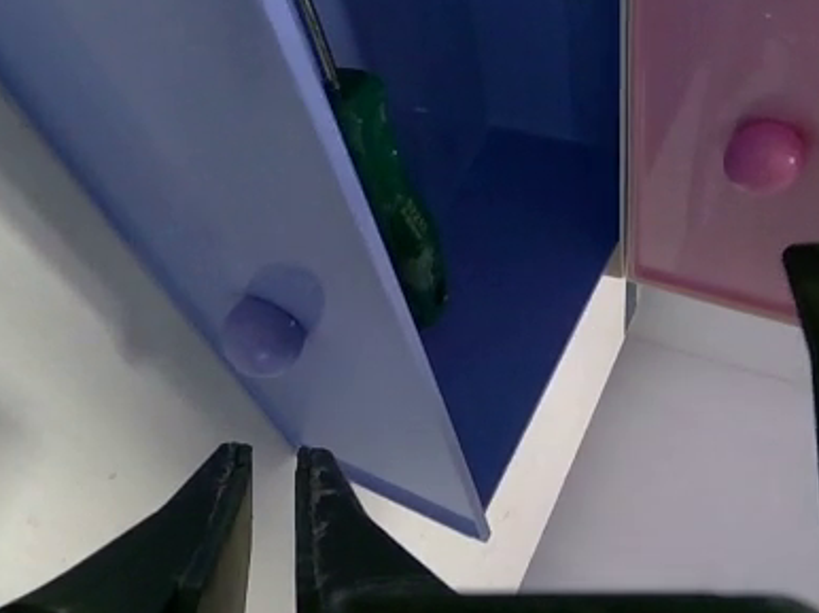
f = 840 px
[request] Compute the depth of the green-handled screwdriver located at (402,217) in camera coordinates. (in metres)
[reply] Its depth is about 0.247 m.
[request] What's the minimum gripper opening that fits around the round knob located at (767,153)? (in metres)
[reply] Close to 0.018 m.
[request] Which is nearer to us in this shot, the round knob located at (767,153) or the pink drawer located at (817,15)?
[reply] The pink drawer is closest.
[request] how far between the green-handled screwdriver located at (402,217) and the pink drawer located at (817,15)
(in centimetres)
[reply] About 11.2 cm, straight-line.
